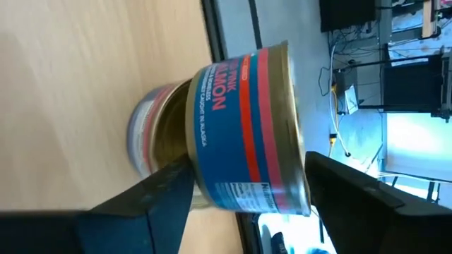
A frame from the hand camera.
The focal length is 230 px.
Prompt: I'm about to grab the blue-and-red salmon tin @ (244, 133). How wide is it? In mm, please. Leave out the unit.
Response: 46

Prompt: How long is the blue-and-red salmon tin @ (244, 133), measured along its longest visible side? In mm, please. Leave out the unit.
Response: 72

